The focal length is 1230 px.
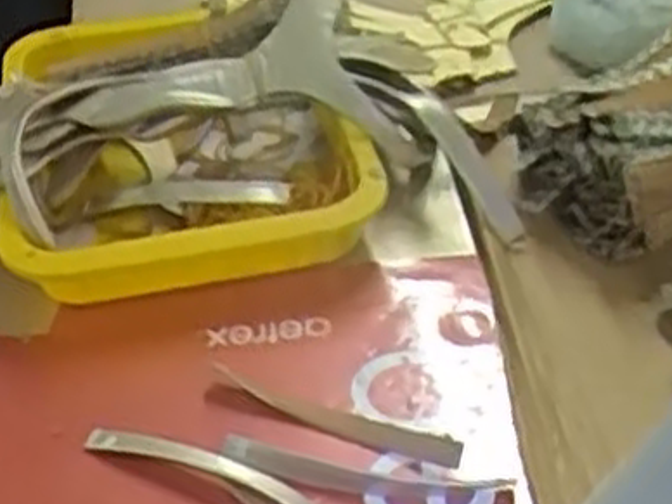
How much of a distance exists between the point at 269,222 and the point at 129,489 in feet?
0.48

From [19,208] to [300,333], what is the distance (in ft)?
0.50

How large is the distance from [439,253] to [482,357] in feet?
0.23

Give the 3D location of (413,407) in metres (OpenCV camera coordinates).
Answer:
(0.034, 0.070, 0.546)

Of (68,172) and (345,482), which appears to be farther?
(68,172)

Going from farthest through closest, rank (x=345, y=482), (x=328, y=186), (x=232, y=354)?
(x=328, y=186) → (x=232, y=354) → (x=345, y=482)

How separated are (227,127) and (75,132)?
101mm

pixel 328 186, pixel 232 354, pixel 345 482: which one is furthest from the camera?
pixel 328 186

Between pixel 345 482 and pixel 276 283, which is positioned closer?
pixel 345 482

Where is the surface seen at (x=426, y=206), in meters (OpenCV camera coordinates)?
(0.049, -0.024, 0.665)

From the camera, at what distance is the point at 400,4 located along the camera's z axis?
0.88 metres

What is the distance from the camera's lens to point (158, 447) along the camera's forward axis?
1.744ft

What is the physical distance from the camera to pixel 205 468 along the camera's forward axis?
521mm

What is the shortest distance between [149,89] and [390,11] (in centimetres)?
23.9

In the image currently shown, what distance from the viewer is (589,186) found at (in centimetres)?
61.4

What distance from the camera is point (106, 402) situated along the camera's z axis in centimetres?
56.1

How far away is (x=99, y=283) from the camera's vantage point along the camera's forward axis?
1.970ft

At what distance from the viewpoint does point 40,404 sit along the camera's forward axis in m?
0.56

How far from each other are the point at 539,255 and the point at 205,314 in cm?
17.3

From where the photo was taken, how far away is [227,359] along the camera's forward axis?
0.58 meters

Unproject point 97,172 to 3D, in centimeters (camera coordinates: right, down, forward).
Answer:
(-13.3, -4.4, 68.5)

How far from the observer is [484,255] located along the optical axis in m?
0.64

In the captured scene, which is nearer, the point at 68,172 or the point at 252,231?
the point at 252,231
